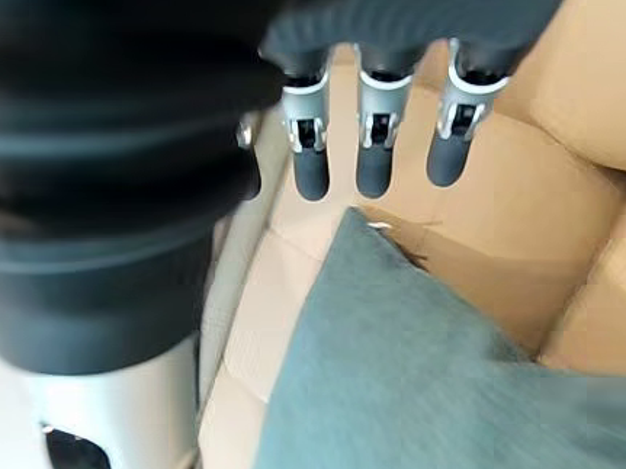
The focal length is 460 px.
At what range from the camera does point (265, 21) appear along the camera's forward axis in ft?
0.216

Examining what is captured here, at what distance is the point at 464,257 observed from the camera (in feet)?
1.512

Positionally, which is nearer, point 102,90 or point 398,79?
point 102,90

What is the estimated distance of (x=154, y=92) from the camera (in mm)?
47

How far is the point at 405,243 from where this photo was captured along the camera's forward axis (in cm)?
48.4

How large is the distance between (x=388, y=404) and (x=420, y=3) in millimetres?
326

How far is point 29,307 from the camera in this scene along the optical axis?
47mm

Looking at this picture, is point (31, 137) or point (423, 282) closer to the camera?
point (31, 137)

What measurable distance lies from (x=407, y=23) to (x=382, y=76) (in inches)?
2.09

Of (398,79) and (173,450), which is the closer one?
(173,450)

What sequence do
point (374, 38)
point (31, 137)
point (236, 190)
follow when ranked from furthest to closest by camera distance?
point (374, 38) > point (236, 190) > point (31, 137)

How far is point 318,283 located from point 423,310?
13.1cm

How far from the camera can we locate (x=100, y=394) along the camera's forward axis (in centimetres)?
5.2

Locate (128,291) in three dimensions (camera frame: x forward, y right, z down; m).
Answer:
(0.050, -0.021, 0.006)

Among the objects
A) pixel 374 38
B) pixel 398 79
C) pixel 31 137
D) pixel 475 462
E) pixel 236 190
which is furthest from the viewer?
pixel 475 462

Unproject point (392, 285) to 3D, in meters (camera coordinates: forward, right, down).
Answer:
(0.429, 0.074, 0.048)

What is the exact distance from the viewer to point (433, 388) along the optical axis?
1.071ft

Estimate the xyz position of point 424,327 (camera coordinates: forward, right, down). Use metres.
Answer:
(0.382, 0.093, 0.078)

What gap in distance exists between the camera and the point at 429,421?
0.308 m

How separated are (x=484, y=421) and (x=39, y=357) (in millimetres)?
287

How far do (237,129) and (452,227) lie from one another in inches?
16.76

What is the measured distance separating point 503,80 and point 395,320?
0.966 ft

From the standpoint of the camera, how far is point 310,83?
0.490 feet
